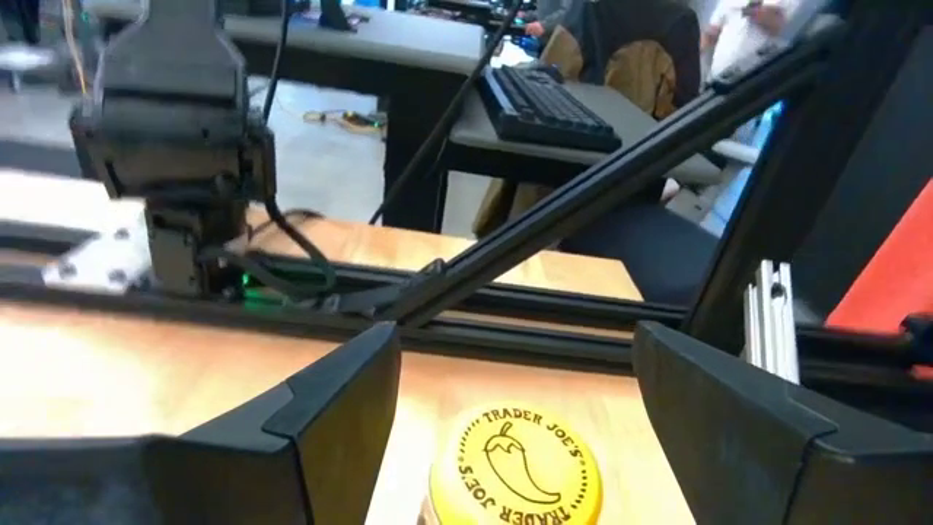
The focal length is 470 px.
Looking through the camera, the jar is about 13 cm away.
To bring the jaws onto the jar vertically in the wrist view, the gripper should travel 4 cm down.
